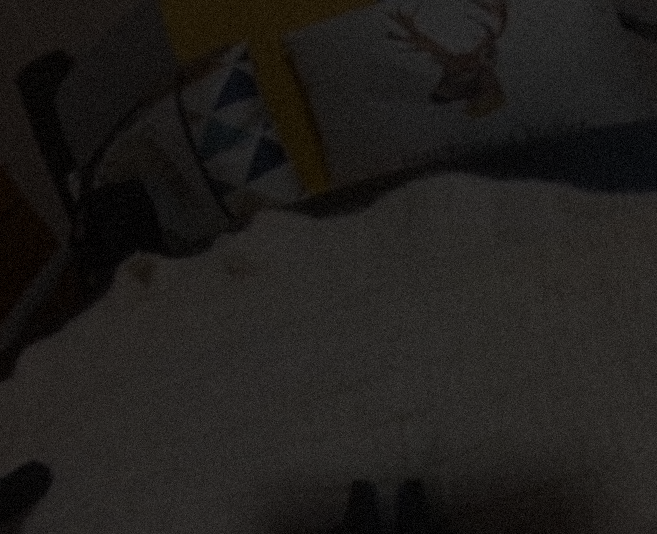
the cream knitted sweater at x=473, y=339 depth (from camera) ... 13cm.
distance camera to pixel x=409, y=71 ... 59cm.
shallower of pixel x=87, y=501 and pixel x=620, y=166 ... Pixel x=87, y=501.
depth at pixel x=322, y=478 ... 11cm.
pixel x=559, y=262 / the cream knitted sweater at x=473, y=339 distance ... 4cm.
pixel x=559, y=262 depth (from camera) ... 14cm.
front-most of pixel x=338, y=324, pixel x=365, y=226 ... Pixel x=338, y=324.
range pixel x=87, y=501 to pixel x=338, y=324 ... 13cm.
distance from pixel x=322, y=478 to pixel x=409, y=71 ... 59cm.
